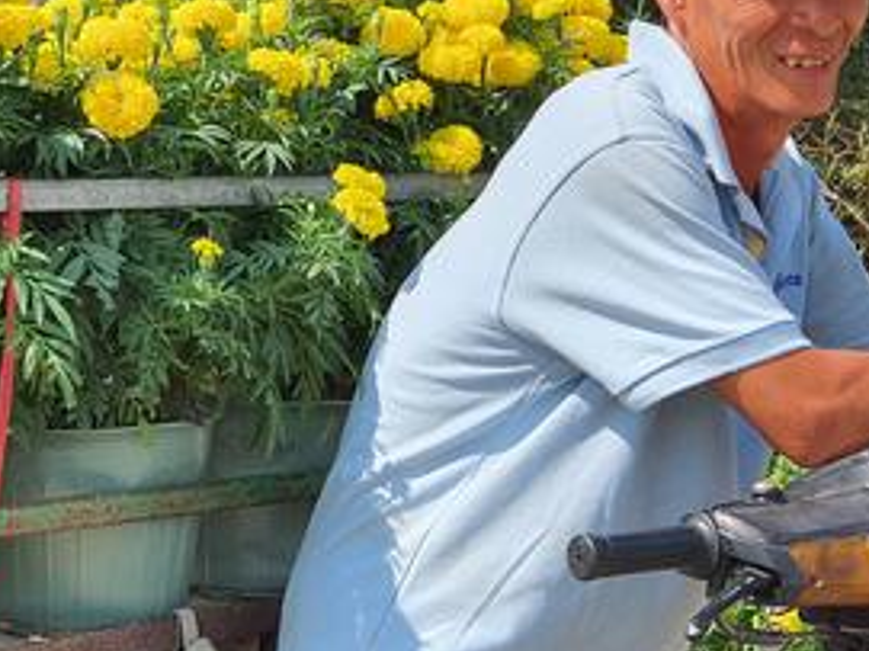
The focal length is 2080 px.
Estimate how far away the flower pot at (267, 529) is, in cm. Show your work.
Opposite edges: (290, 407), (266, 595)
True span: about 21.2 cm
Apparent span = sqrt((290 - 266)^2 + (595 - 407)^2) = 190 px
Distance = focal length * true span / apparent span = 2080 * 21.2 / 190 = 232.1 cm
